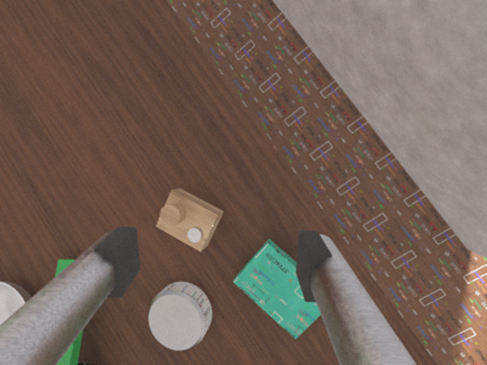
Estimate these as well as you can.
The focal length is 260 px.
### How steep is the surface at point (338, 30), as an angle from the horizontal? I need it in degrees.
90

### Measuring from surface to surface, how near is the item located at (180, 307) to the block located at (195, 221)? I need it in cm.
6.0

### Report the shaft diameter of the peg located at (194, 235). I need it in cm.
1.9

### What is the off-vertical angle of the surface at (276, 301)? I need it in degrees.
90

